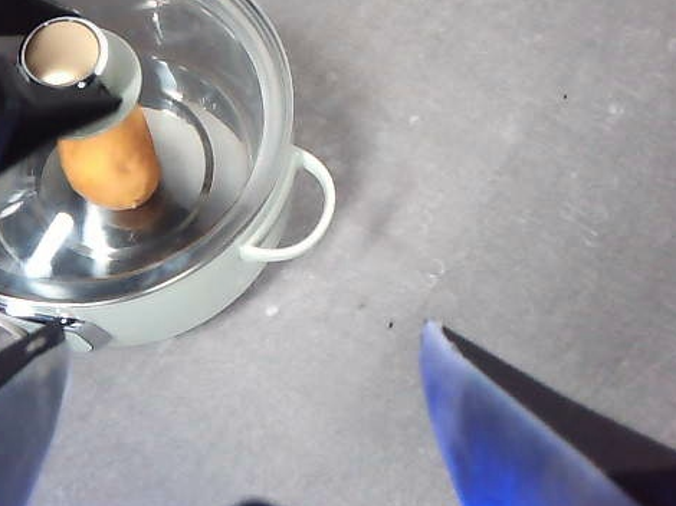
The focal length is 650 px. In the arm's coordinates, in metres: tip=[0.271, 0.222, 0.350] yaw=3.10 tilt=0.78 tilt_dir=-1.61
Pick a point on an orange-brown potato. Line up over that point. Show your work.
Orange-brown potato: at (112, 163)
Spot straight below the gripper: (236, 444)
Offset right in the image ~ -0.082 m
Offset up in the image ~ 0.160 m
Image right, in the arm's axes = (cos(yaw), sin(yaw)) = (cos(3.10), sin(3.10)) = (-0.999, 0.042)
Image up, in the arm's axes = (-sin(yaw), cos(yaw)) = (-0.042, -0.999)
Move = offset right * image right + offset up * image up = -0.082 * (-0.999, 0.042) + 0.160 * (-0.042, -0.999) = (0.075, -0.163) m
Target = tip + move = (0.271, 0.222) + (0.075, -0.163) = (0.346, 0.059) m
Distance to move = sqrt(0.075**2 + (-0.163)**2) = 0.179 m
Lined up to begin with (within 0.02 m)? 0.179 >= 0.02, so no
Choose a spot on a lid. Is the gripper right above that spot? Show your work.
Lid: at (206, 55)
Spot straight below the gripper: (236, 444)
Offset right in the image ~ -0.026 m
Offset up in the image ~ 0.242 m
Image right, in the arm's axes = (cos(yaw), sin(yaw)) = (cos(3.10), sin(3.10)) = (-0.999, 0.042)
Image up, in the arm's axes = (-sin(yaw), cos(yaw)) = (-0.042, -0.999)
Move = offset right * image right + offset up * image up = -0.026 * (-0.999, 0.042) + 0.242 * (-0.042, -0.999) = (0.016, -0.243) m
Target = tip + move = (0.271, 0.222) + (0.016, -0.243) = (0.287, -0.021) m
Distance to move = sqrt(0.016**2 + (-0.243)**2) = 0.244 m
Lined up (within 0.02 m)? 0.244 >= 0.02, so no
